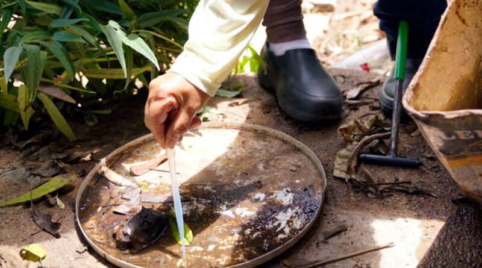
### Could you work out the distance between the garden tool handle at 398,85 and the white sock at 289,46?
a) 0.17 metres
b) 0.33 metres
b

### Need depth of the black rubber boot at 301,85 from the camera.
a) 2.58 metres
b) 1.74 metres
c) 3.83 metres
b

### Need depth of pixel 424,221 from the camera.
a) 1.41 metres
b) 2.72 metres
a

